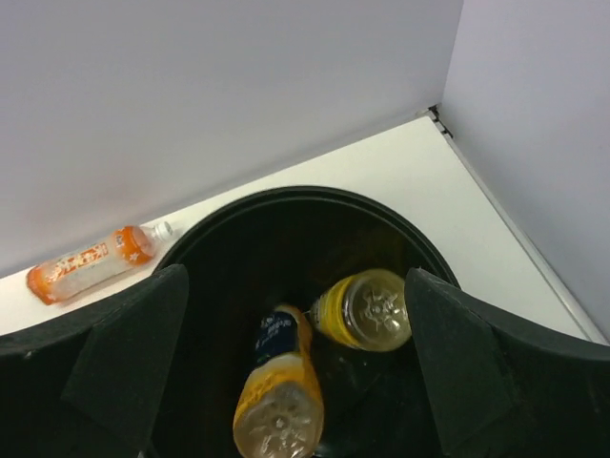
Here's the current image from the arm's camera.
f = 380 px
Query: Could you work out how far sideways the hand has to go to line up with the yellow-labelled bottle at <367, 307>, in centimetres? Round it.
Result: My estimate is 6 centimetres right.
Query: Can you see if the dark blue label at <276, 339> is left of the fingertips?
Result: Yes.
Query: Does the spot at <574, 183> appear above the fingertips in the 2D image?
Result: Yes.
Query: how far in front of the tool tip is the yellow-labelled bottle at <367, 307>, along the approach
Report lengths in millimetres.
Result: 67 millimetres ahead.
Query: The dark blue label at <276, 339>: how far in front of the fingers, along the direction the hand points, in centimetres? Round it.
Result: 7 centimetres more.
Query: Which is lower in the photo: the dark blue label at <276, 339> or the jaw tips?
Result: The dark blue label at <276, 339> is lower in the photo.
